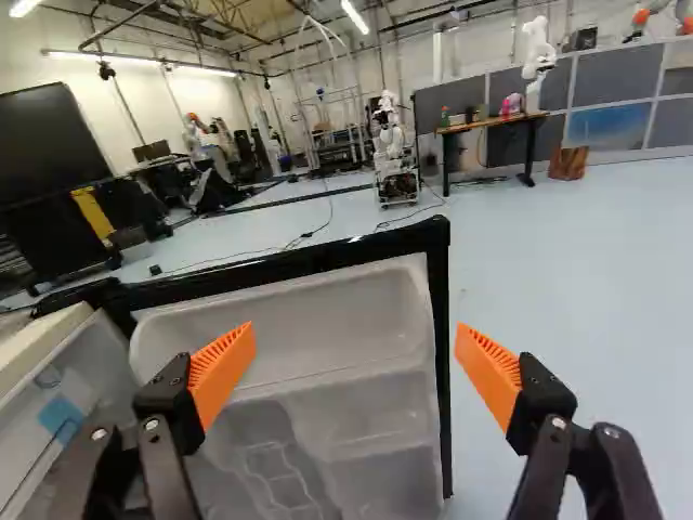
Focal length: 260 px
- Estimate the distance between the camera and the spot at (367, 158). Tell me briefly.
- Roughly 5.60 m.
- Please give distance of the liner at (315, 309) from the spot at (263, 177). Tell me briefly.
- Just about 7.93 m.
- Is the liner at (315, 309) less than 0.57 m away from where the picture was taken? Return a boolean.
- true
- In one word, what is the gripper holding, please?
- Nothing
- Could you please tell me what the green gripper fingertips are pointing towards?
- The gripper fingertips are actually orange, and they point ahead over an open fridge door.
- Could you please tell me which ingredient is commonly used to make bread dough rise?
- Yeast
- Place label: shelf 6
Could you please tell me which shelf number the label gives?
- Shelf 6
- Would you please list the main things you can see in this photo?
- I can see a gripper, a small open fridge, robot arms, a desk, a brown bag, cables, grey partitions and ceiling lights.
